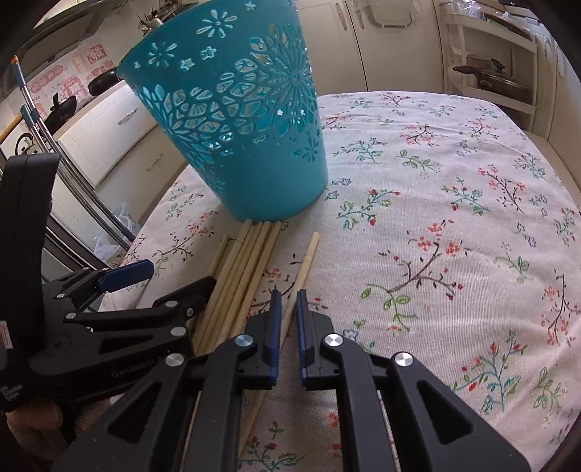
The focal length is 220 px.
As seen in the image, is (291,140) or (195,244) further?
(195,244)

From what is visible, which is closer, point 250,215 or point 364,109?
point 250,215

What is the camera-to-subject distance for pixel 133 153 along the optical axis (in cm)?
89.7

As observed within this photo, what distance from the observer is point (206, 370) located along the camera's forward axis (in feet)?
0.220

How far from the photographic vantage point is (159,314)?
0.092 meters

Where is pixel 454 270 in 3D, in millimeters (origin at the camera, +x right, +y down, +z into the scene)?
(98, 16, 107)

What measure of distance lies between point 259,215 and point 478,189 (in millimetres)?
183

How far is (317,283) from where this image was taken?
0.133 m

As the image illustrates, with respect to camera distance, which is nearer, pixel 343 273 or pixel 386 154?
pixel 343 273

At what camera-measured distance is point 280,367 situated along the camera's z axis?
108 millimetres

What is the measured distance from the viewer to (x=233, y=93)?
0.090 m

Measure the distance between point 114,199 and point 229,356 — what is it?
1188 millimetres

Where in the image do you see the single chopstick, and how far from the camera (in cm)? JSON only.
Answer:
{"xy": [307, 259], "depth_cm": 14.4}

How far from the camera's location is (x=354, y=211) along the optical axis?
0.517 feet

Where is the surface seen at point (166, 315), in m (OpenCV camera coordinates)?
(-0.061, 0.036, 0.094)

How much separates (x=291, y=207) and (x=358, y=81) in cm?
98.2

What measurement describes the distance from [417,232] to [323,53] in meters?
1.009

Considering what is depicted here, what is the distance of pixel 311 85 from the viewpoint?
0.116 m

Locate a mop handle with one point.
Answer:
[39,121]
